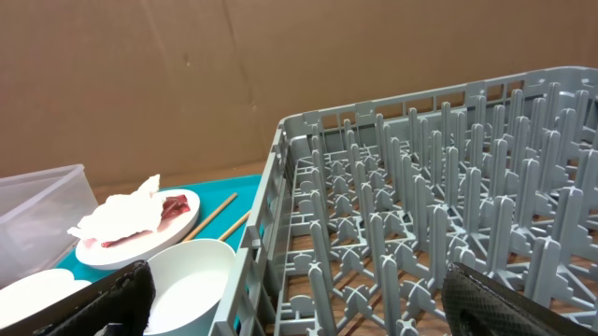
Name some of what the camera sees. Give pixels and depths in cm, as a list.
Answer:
- bowl (192, 274): 35.5 cm

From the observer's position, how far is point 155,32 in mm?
552

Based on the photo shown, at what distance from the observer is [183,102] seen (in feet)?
2.002

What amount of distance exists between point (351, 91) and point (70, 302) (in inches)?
21.91

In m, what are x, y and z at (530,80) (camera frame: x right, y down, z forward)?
(0.385, -0.142, 0.494)

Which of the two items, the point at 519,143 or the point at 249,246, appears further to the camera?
the point at 519,143

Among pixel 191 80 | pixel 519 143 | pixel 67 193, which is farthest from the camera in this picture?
pixel 191 80

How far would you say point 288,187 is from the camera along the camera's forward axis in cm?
44.3

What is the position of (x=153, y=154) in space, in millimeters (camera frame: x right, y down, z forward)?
(-317, -28, 672)

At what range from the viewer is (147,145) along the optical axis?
2.174 ft

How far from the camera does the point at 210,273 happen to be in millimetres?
352

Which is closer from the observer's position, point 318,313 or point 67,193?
point 318,313

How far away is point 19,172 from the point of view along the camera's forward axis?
0.730m

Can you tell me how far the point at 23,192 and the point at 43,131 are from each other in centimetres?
17.8

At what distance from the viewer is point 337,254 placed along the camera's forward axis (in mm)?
340

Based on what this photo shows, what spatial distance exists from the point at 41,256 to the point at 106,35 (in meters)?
0.398

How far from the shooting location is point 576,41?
1.646 feet

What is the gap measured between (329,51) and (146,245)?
17.25 inches
